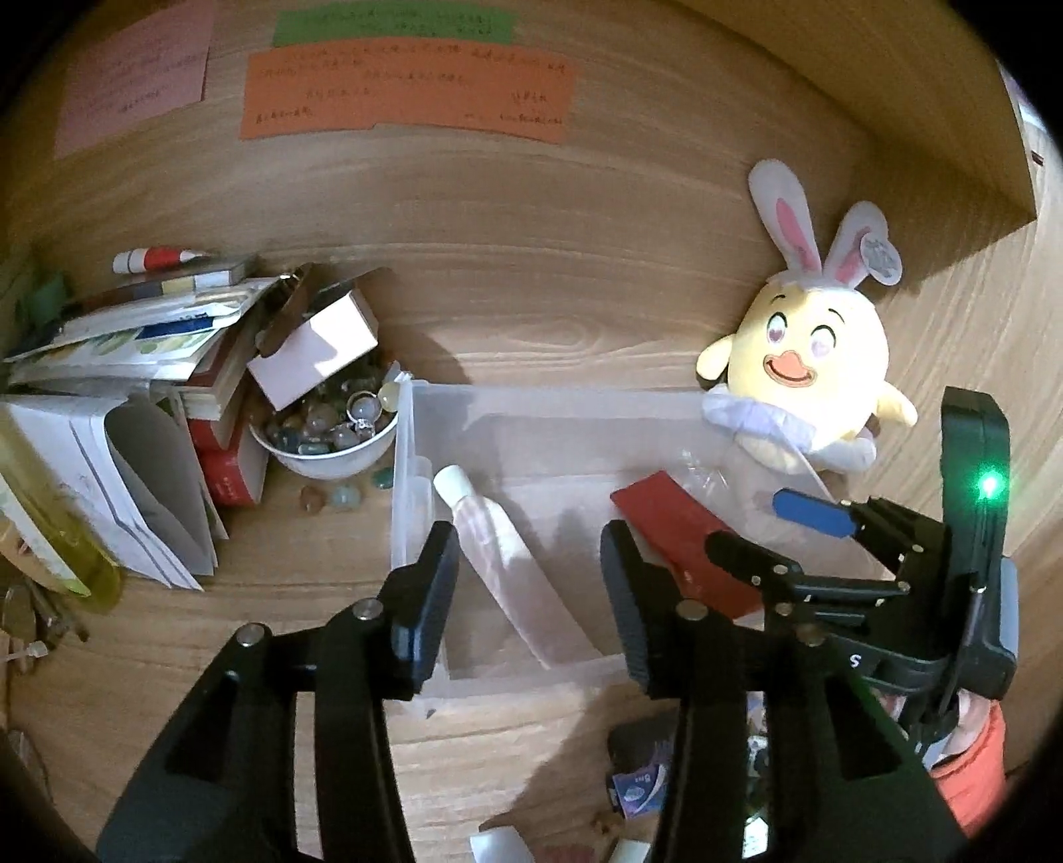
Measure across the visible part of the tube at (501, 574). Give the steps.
Actual size: about 3.1 cm
Edge pixels: (485, 586), (532, 555)
Apparent size = sqrt((532 - 485)^2 + (586 - 555)^2) = 56 px
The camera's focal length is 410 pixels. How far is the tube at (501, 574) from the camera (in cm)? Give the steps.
Depth = focal length * actual size / apparent size = 410 * 3.1 / 56 = 22.7 cm
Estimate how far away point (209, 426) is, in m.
0.16
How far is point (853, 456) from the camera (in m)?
0.25
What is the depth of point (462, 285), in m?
0.27
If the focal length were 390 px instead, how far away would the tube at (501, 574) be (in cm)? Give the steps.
Depth = focal length * actual size / apparent size = 390 * 3.1 / 56 = 21.6 cm
